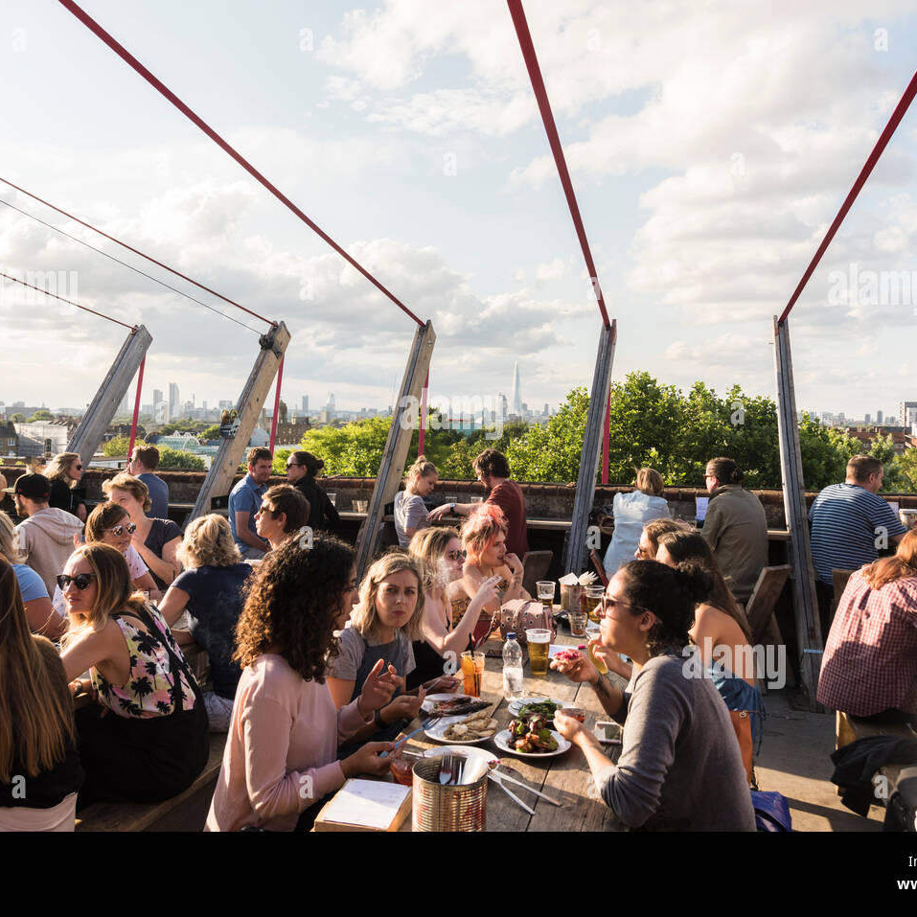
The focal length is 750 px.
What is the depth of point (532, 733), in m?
2.482
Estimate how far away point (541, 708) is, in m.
2.765
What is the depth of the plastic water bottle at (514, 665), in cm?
303.9
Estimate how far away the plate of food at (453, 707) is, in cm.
285.2
